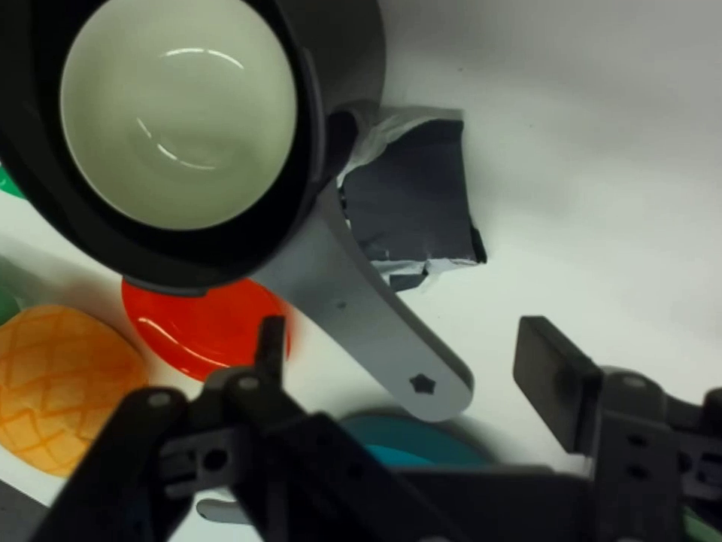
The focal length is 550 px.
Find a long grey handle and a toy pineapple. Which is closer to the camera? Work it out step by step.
Long grey handle: pixel (321, 275), depth ≈ 15.6 cm
Toy pineapple: pixel (54, 367), depth ≈ 28.4 cm
Compare the depths: 15.6 < 28.4
Closer: long grey handle
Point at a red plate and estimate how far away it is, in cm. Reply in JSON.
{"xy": [198, 330], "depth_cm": 29.6}
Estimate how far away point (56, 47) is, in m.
0.183
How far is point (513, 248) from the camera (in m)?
0.213
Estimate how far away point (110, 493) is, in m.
0.088
